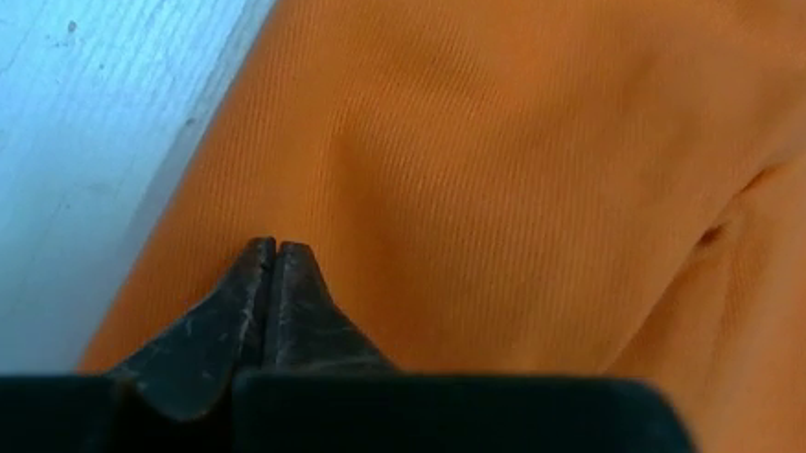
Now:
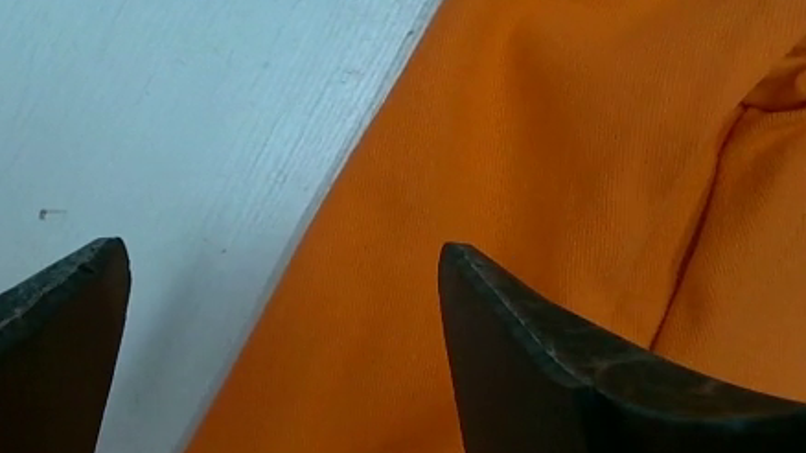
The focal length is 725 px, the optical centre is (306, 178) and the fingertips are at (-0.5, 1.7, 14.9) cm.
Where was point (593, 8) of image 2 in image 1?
[454, 103]
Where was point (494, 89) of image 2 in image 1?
[317, 224]
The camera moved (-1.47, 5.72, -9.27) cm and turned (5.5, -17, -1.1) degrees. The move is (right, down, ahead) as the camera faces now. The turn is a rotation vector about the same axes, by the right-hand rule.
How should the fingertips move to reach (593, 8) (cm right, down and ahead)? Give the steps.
Same point in image 1: (454, 103)
Lens distortion: small
Corrected for the turn = (454, 103) rotated by (-5.5, 17, 1.1) degrees = (700, 174)
Parallax in y = 174 - 8 = 166 px
Pixels from centre = 174 - 178 = -4 px
Depth = (focal length · move down - pixels from centre · move ahead) / parallax = (725 · 5.72 - (-4) · (-9.27)) / 166 = (4147 - 37.08) / 166 = 4109.92 / 166 = 24.8 cm
Right of the camera = (x - centre x) · depth / focal length = (593 - 306) · 24.8 / 725 = 9.8 cm
Down from the camera = (y - centre y) · depth / focal length = (8 - 178) · 24.8 / 725 = -5.8 cm
Offset = (right, down, depth) - fingertips = (9.8, -5.8, 24.8) - (-0.5, 1.7, 14.9) = (10.3, -7.5, 9.9) cm
Between the fingers? no
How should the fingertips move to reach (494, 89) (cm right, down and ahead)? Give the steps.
Same point in image 1: (317, 224)
Lens distortion: small
Corrected for the turn = (317, 224) rotated by (-5.5, 17, 1.1) degrees = (540, 302)
Parallax in y = 302 - 89 = 213 px
Pixels from centre = 302 - 178 = 124 px
Depth = (focal length · move down - pixels from centre · move ahead) / parallax = (725 · 5.72 - 124 · (-9.27)) / 213 = (4147 - (-1149.48)) / 213 = 5296.48 / 213 = 24.9 cm
Right of the camera = (x - centre x) · depth / focal length = (494 - 306) · 24.9 / 725 = 6.5 cm
Down from the camera = (y - centre y) · depth / focal length = (89 - 178) · 24.9 / 725 = -3.1 cm
Offset = (right, down, depth) - fingertips = (6.5, -3.1, 24.9) - (-0.5, 1.7, 14.9) = (7.0, -4.8, 10.0) cm
Between the fingers? no
